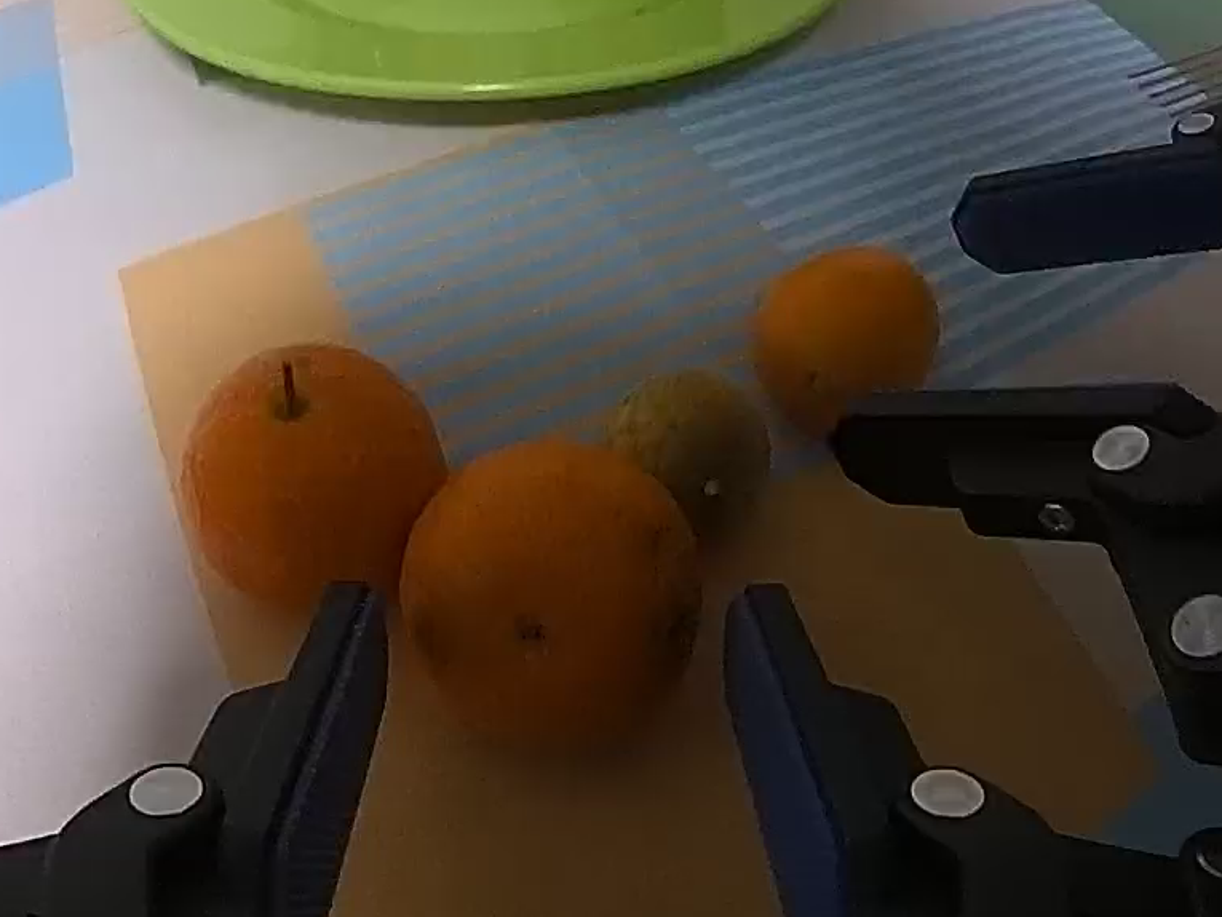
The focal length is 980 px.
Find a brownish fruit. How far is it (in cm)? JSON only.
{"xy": [690, 449], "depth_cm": 14.3}
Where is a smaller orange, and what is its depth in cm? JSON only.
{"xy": [845, 315], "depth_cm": 15.5}
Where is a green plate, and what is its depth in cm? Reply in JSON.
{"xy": [726, 11], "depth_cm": 22.8}
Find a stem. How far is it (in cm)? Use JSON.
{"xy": [291, 395], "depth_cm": 13.3}
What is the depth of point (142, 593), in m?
0.150
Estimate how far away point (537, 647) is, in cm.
11.6
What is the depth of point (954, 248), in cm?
20.0
